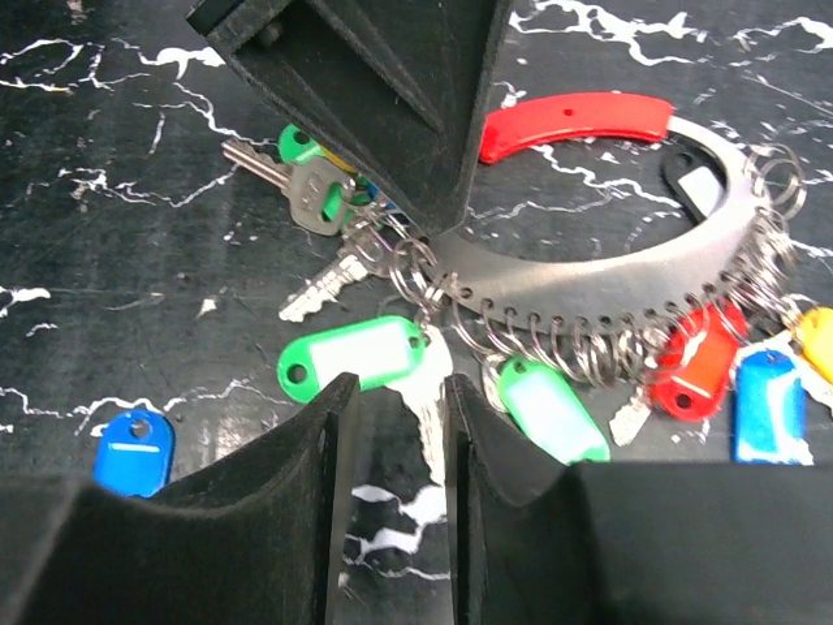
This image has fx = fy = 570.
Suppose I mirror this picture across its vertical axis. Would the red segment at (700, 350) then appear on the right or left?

left

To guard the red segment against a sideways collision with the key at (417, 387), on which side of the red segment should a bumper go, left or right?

left

